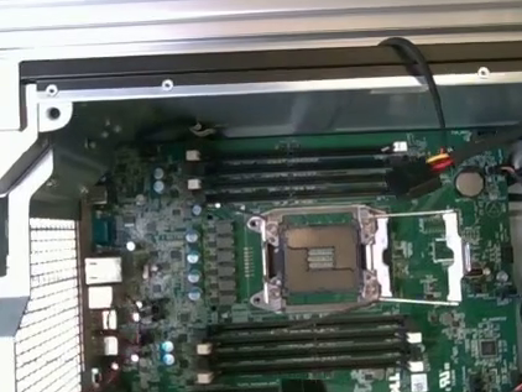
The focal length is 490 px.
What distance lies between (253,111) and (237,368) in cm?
18.4

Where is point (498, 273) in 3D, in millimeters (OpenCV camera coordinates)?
(176, 57, 355)

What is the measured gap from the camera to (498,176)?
0.363 metres

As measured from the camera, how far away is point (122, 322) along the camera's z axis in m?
0.353

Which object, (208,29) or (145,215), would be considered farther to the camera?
(208,29)

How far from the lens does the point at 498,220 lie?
360 millimetres

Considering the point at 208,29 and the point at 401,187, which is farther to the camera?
the point at 208,29

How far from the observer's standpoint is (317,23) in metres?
0.389

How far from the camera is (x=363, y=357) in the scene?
0.351m

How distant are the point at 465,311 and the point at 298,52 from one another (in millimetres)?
245

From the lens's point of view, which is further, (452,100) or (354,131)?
(354,131)

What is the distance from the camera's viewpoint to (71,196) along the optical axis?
28.3cm

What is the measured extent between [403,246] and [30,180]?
0.256 m

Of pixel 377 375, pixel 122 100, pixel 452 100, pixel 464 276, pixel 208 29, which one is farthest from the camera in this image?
pixel 208 29

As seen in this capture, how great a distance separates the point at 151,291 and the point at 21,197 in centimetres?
15.3

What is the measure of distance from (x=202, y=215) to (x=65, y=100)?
0.163 meters

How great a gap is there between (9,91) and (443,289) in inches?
12.07

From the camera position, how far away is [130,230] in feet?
1.183

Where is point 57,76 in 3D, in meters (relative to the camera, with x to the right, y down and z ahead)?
(-0.088, -0.052, 0.213)

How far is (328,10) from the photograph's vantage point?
39.0 cm

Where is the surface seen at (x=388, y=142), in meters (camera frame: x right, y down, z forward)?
(0.095, -0.039, 0.361)

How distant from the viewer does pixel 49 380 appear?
0.267m

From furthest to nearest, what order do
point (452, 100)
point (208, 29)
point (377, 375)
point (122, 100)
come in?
1. point (208, 29)
2. point (377, 375)
3. point (452, 100)
4. point (122, 100)
